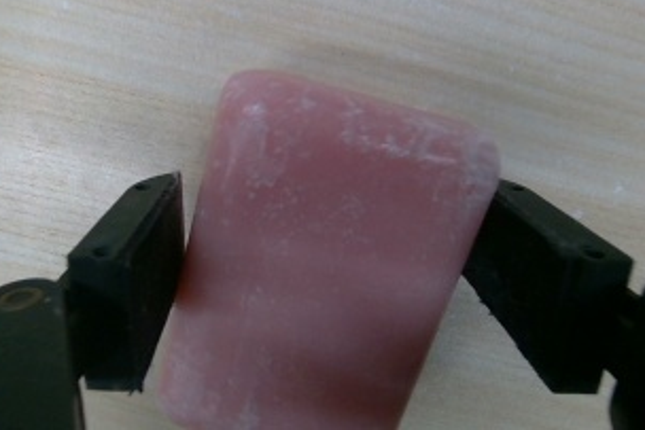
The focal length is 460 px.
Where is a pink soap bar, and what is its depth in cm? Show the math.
Location: (349, 185)
Edges: (191, 239), (446, 303)
Apparent size = sqrt((446 - 191)^2 + (303 - 239)^2) = 263 px
Actual size: about 4.7 cm
Distance from the camera = focal length * actual size / apparent size = 460 * 4.7 / 263 = 8.2 cm
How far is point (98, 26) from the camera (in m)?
0.105
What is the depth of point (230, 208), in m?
0.079
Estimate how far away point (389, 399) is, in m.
0.078
